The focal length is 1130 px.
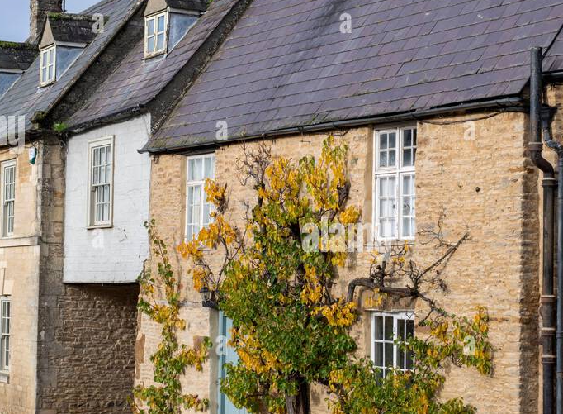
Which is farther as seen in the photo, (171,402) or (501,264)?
(171,402)

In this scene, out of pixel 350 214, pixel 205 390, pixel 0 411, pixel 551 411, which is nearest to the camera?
pixel 551 411

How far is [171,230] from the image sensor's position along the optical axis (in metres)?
20.7

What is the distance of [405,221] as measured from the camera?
638 inches

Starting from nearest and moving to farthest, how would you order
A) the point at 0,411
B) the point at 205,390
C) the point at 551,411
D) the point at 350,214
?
the point at 551,411, the point at 350,214, the point at 205,390, the point at 0,411

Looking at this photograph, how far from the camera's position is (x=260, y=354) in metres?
17.3

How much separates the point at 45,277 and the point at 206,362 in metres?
6.47

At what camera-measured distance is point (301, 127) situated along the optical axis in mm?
17574

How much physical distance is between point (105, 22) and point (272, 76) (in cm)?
1054

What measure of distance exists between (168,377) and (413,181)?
6844 millimetres

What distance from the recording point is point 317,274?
1683 centimetres

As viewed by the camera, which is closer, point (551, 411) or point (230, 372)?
point (551, 411)

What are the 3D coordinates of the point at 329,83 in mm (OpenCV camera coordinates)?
(771, -1961, 18127)

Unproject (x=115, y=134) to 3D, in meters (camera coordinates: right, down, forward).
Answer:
(-3.32, -1.45, 23.15)

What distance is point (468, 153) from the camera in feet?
49.6

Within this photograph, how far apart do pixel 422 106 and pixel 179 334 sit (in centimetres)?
716

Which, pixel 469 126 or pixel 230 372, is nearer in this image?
pixel 469 126

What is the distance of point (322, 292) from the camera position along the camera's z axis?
16.8m

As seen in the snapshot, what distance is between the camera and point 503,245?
14.5m

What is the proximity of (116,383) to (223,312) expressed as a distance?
720 centimetres

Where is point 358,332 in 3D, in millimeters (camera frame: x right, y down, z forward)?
(1126, 1832, 16459)

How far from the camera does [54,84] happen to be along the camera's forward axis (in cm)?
2765

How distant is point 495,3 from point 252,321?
235 inches
